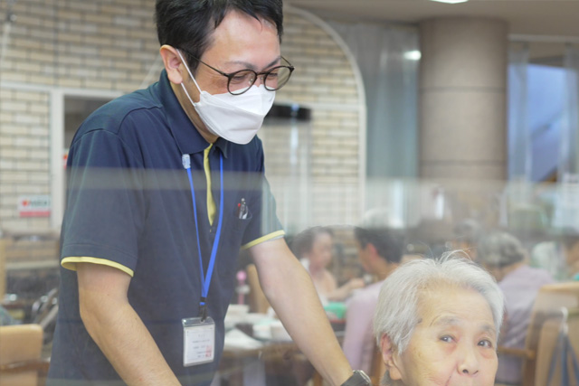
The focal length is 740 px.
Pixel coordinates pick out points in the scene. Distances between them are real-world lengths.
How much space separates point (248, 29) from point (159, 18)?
0.19 metres

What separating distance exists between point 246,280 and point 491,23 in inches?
70.3

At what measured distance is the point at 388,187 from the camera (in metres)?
5.80

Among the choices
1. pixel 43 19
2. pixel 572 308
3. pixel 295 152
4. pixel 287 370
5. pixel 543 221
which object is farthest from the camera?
pixel 295 152

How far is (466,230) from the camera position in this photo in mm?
3264

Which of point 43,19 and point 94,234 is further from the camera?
point 43,19

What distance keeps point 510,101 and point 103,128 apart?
5875mm

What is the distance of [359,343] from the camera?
1.92m

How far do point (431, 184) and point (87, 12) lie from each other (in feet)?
8.33

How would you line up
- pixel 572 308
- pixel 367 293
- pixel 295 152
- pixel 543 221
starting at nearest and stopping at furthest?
1. pixel 367 293
2. pixel 572 308
3. pixel 543 221
4. pixel 295 152

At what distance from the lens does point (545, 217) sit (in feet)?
11.9

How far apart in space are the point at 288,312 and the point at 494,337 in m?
0.43

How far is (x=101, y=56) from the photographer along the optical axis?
16.7 ft

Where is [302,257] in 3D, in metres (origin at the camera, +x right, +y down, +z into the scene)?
(0.04, 0.17, 2.02)

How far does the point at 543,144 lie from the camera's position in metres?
7.26

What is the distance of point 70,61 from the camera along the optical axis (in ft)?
16.3

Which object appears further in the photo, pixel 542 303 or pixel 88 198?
pixel 542 303

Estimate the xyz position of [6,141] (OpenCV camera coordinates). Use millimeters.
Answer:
(-1261, -230, 3320)

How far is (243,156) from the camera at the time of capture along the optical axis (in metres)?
1.52

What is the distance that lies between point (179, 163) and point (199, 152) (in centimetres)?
5

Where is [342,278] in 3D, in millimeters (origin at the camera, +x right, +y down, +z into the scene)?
(225, 366, 3168)

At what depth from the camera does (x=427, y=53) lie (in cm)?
475

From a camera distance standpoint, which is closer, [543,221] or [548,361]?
[548,361]
